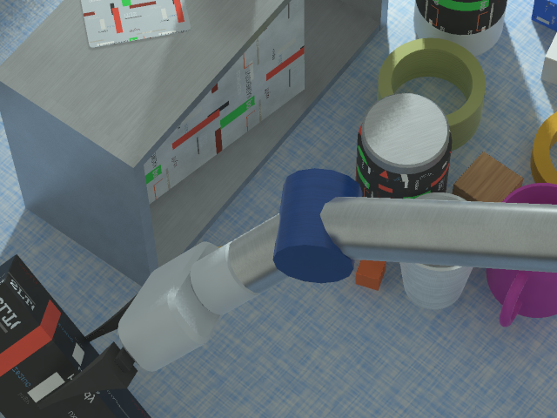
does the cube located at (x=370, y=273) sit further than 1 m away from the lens Yes
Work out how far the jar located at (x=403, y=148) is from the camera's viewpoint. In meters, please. 1.62 m
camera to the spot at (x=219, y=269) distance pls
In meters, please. 1.44 m
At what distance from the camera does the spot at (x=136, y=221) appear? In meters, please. 1.61 m
